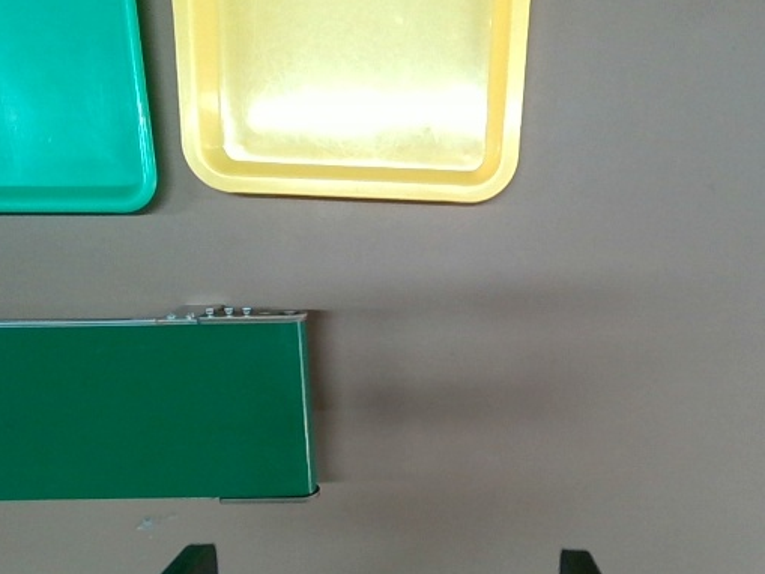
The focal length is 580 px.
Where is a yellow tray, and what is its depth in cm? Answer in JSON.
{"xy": [319, 92], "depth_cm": 46.9}
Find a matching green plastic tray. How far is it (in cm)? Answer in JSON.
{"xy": [48, 122], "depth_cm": 47.1}
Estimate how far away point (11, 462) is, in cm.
47.6
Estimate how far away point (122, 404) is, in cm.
46.6
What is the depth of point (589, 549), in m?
0.58
